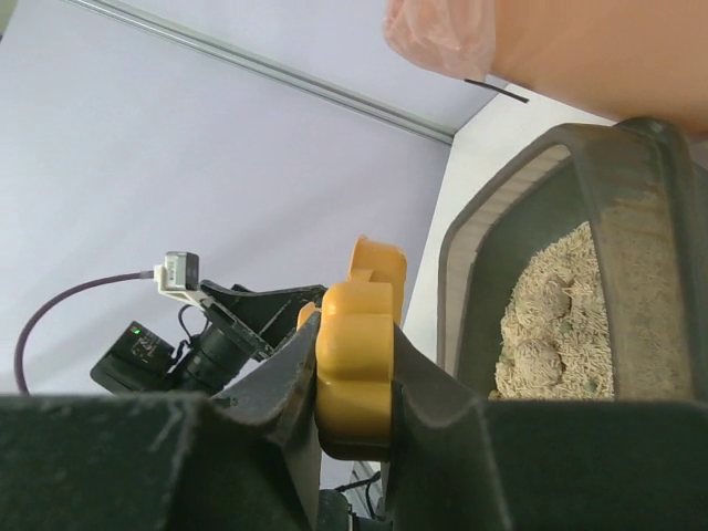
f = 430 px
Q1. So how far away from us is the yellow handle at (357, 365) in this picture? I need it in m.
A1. Approximately 0.091 m.

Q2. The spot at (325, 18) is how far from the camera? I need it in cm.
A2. Looks like 74.9 cm.

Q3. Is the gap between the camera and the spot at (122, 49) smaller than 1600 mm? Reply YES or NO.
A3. YES

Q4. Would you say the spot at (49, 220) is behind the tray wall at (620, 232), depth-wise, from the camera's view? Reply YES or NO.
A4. YES

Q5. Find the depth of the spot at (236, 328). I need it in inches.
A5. I'd estimate 16.1 in.

